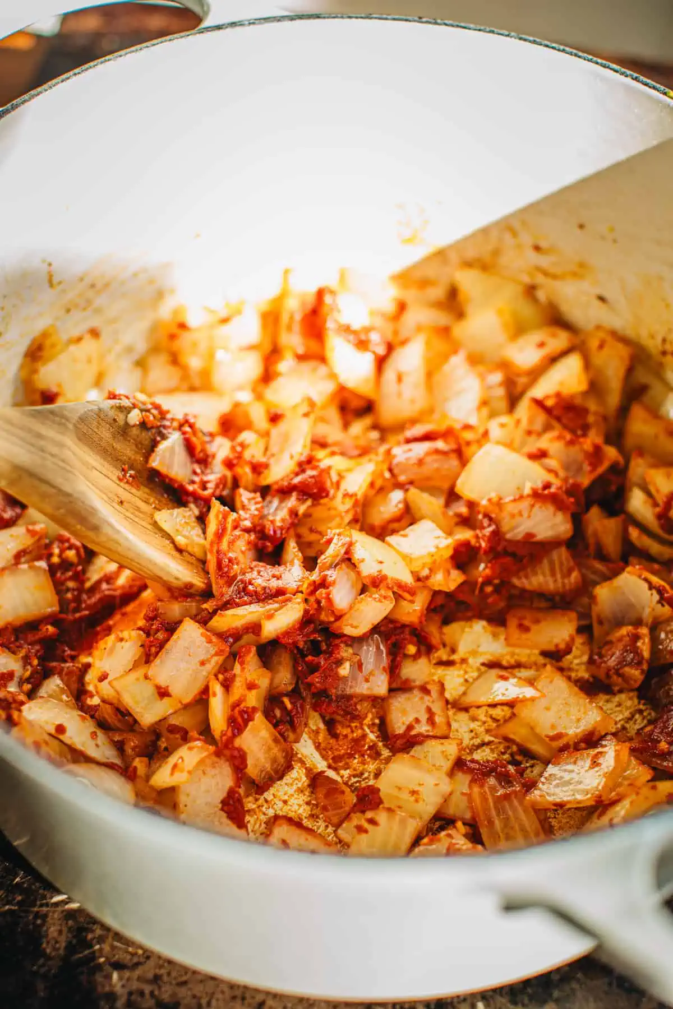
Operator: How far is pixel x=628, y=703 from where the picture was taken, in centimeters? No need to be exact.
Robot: 31
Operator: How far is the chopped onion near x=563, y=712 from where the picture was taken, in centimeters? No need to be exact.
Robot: 30
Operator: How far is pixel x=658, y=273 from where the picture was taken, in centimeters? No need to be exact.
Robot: 35
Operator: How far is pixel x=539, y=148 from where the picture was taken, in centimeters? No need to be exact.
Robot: 35
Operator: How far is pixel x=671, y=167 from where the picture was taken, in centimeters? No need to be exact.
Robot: 33
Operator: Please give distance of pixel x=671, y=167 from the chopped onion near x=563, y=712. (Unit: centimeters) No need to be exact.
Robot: 16
